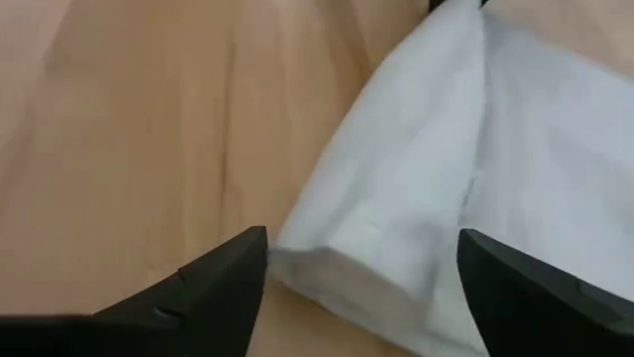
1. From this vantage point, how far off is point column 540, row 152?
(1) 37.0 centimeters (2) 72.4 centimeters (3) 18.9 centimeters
(3)
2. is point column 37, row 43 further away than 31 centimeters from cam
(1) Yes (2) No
(2)
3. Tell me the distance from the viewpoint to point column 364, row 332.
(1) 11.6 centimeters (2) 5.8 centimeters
(1)
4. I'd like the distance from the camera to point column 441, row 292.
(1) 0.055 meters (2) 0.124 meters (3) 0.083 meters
(2)
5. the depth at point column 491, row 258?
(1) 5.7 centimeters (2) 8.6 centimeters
(2)
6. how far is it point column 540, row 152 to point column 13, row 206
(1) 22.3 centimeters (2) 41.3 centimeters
(1)
